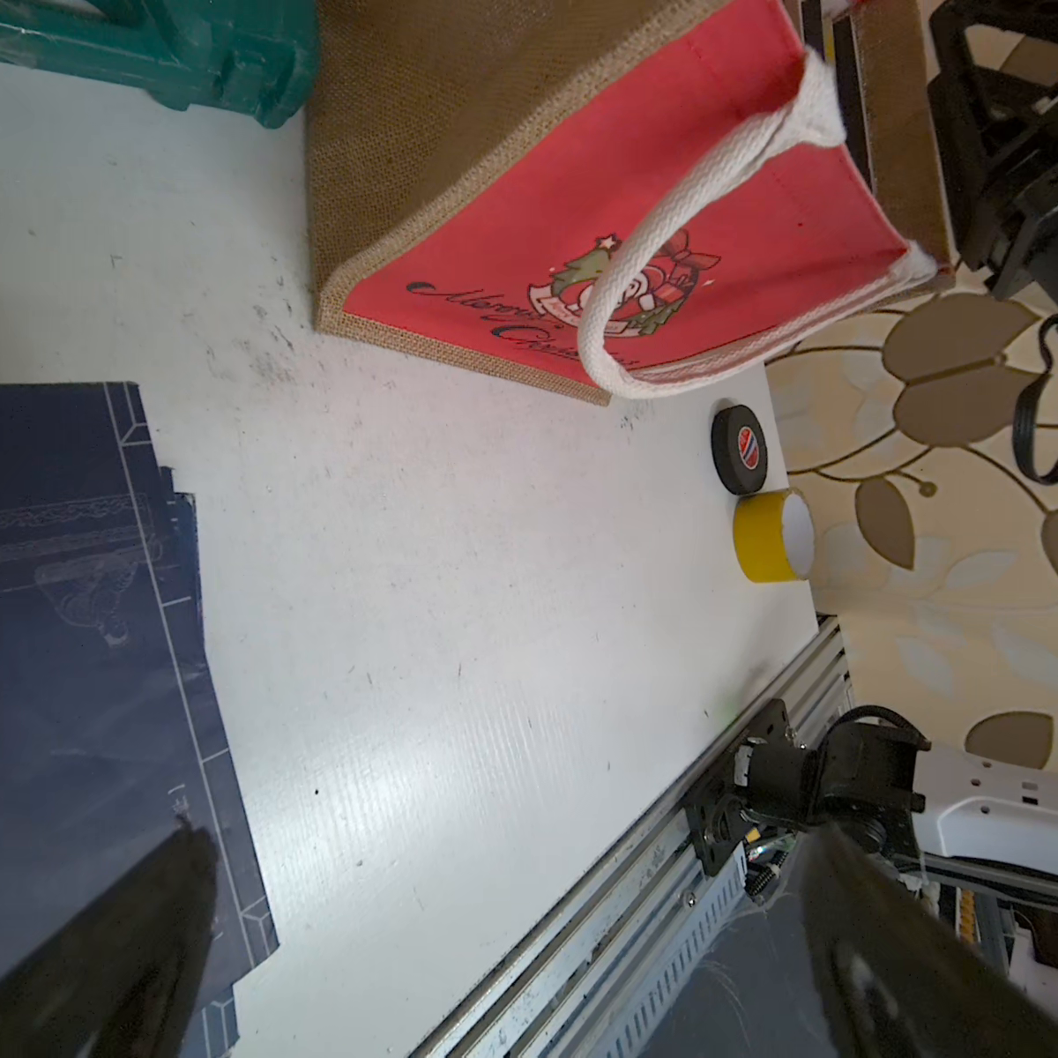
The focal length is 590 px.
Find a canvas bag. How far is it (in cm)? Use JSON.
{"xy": [596, 214], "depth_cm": 25.9}
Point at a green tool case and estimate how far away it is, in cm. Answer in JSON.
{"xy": [220, 53], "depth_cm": 26.0}
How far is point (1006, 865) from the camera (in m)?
0.401
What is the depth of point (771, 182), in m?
0.236
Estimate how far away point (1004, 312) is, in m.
0.605
